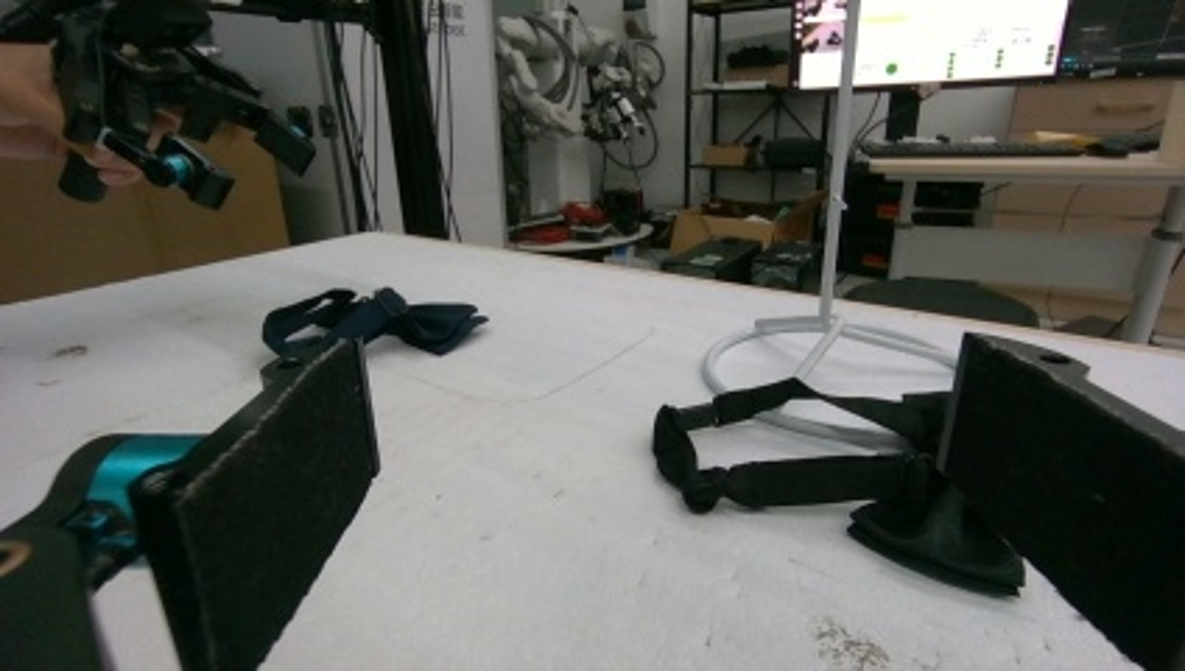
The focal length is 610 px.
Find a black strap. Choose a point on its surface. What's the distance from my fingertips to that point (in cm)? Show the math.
Where the fingertips would meet: at (641, 369), depth ≈ 11.2 cm
Black strap: at (434, 325), depth ≈ 36.9 cm
Ahead = object depth - fingertip depth = 36.9 - 11.2 = 25.7 cm
Right of the fingertips ≈ -10.5 cm
Down from the fingertips ≈ -1.2 cm
Distance = √(ahead² + right² + down²) = √(25.7² + (-10.5)² + (-1.2)²) = 27.8 cm
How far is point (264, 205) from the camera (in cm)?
189.8
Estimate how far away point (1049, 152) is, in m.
1.307
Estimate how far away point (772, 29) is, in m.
3.097
